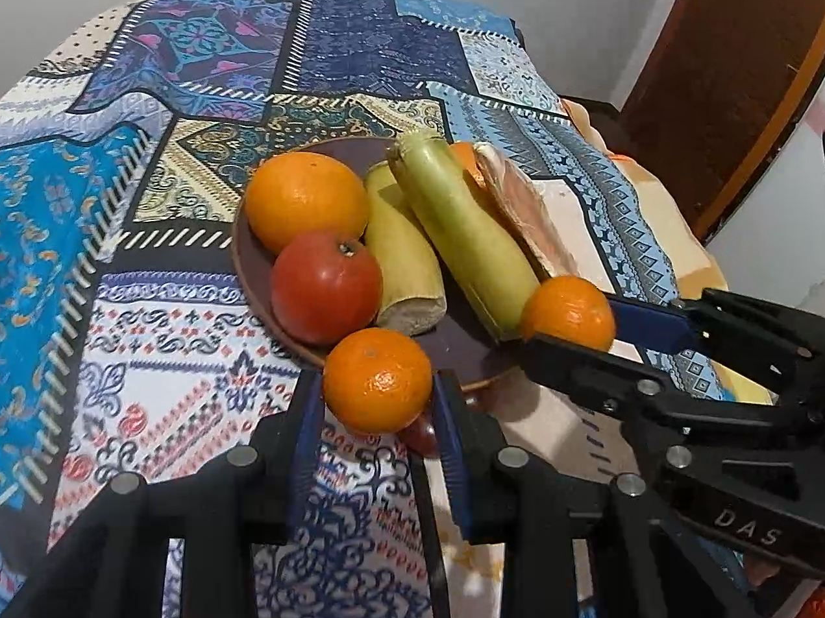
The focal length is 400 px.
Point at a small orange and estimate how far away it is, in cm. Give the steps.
Pixel: (377, 378)
Opposite edges: (323, 378), (432, 383)
Size in the image = sqrt((432 - 323)**2 + (383 - 378)**2) = 109 px
Actual size ~ 3.1 cm
Depth = focal length * actual size / size in the image = 400 * 3.1 / 109 = 11.4 cm
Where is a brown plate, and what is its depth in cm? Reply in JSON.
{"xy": [460, 346], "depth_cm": 19.4}
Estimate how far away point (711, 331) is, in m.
0.118
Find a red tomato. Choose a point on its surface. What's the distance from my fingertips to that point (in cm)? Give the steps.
Where the fingertips would meet: pixel (379, 384), depth ~ 13.1 cm
Red tomato: pixel (326, 281), depth ~ 15.2 cm
Ahead = object depth - fingertip depth = 15.2 - 13.1 = 2.1 cm
Right of the fingertips ~ -2.0 cm
Down from the fingertips ~ -3.4 cm
Straight-line distance = sqrt(ahead**2 + right**2 + down**2) = sqrt(2.1**2 + (-2.0)**2 + (-3.4)**2) = 4.5 cm
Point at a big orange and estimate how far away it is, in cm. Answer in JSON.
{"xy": [298, 190], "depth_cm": 18.3}
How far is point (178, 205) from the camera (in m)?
0.222
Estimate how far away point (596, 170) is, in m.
0.332
